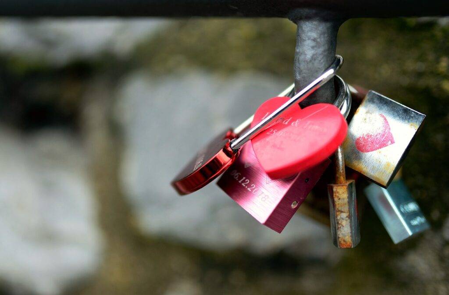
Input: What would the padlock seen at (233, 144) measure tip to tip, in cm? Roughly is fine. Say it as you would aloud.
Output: ten centimetres
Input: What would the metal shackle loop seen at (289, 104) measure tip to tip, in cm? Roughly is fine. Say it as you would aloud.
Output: seven centimetres
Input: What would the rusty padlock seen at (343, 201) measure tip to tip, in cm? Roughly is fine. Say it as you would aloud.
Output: seven centimetres
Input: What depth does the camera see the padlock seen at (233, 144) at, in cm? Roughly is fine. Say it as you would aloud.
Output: twenty-nine centimetres
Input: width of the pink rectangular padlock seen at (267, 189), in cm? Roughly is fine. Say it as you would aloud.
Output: four centimetres
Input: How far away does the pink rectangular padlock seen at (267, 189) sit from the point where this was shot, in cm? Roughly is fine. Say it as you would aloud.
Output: twenty-eight centimetres
